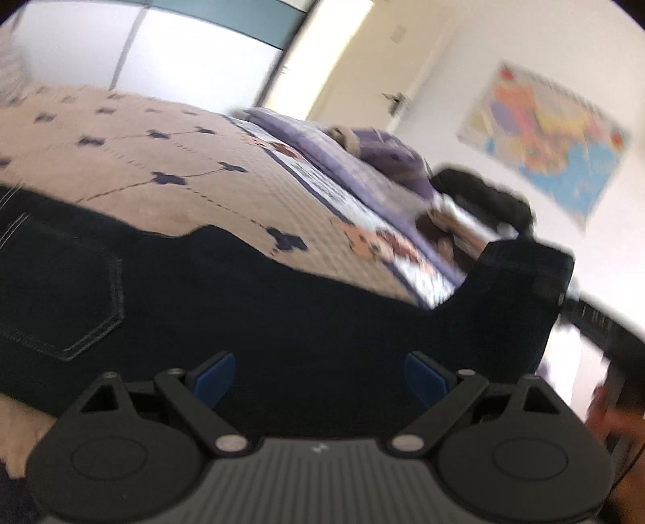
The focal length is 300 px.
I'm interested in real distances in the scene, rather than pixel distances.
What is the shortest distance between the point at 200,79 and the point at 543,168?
1.993 meters

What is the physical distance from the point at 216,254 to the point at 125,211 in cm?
13.6

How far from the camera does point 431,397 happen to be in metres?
0.105

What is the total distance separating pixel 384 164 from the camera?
37.40 inches

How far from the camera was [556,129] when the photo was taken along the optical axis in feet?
3.853

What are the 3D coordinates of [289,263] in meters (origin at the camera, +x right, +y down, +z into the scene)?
(-0.036, -0.025, 0.366)

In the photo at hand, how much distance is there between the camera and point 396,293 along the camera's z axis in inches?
17.24

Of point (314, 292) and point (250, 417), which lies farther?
point (314, 292)

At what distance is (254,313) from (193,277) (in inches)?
2.39

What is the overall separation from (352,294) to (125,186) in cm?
32.5

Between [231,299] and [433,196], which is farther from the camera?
[433,196]

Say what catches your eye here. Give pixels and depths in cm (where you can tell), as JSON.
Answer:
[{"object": "beige quilt", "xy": [152, 160], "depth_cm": 43.2}, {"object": "back pocket", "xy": [68, 306], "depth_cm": 14.6}, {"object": "purple blanket", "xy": [362, 149], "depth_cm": 95.0}, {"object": "wall map", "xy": [556, 136], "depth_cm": 118.5}, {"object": "jeans", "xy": [520, 282]}]

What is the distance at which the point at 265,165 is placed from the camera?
0.695 m

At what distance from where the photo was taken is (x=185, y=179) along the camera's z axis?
0.425m

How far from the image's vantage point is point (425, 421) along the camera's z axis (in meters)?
0.066

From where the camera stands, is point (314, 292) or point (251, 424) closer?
point (251, 424)

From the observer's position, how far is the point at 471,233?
1.887 ft

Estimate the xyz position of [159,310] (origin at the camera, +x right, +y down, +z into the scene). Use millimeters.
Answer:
(-116, 19, 196)
